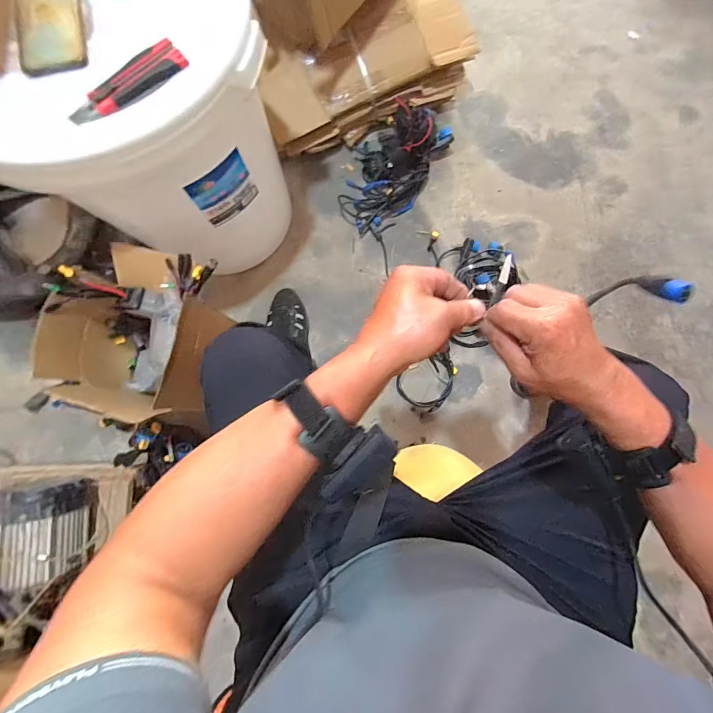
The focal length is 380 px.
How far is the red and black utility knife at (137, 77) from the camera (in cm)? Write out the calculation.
Opposite edges: (74, 124), (178, 48)
Physical size across the line of sight ~ 15.6 cm
Apparent size = sqrt((178 - 74)**2 + (124 - 48)**2) = 129 px
Distance = focal length * physical size / apparent size = 380 * 15.6 / 129 = 46.0 cm
